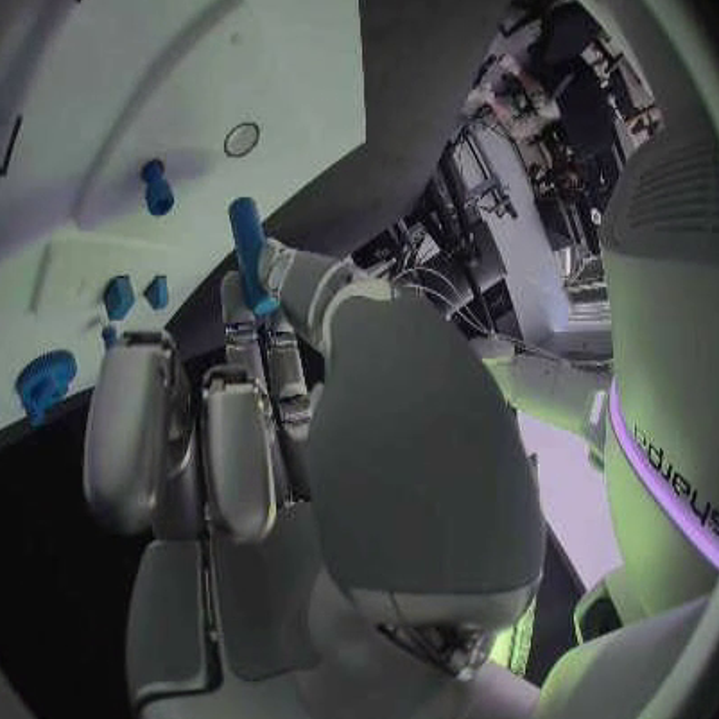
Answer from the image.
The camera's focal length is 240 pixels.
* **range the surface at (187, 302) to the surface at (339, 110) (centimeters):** 22.9
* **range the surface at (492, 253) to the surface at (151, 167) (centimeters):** 153.3
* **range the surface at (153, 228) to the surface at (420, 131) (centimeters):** 27.6
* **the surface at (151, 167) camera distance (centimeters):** 7.1
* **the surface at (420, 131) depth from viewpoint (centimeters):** 22.9
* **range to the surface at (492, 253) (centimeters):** 125.8
